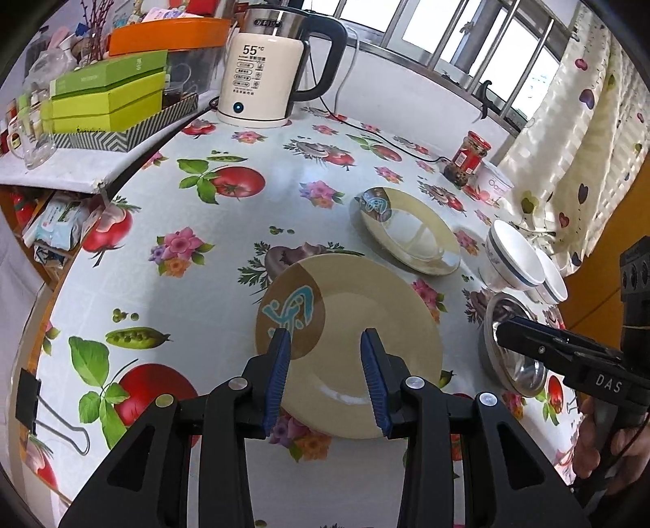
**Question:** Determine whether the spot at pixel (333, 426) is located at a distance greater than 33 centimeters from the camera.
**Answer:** No

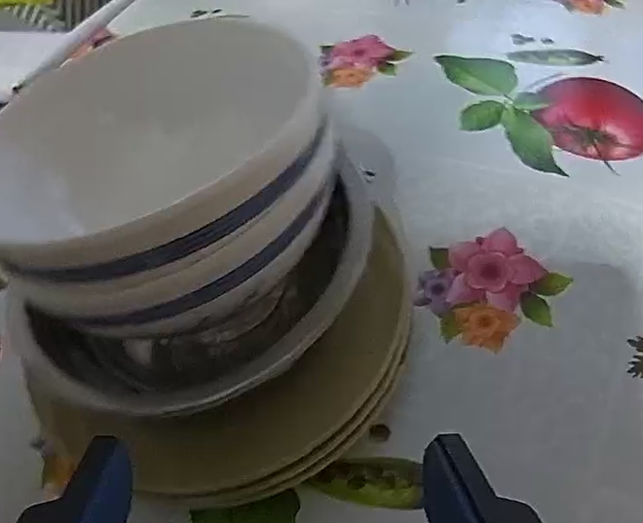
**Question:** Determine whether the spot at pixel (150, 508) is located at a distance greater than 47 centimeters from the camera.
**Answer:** No

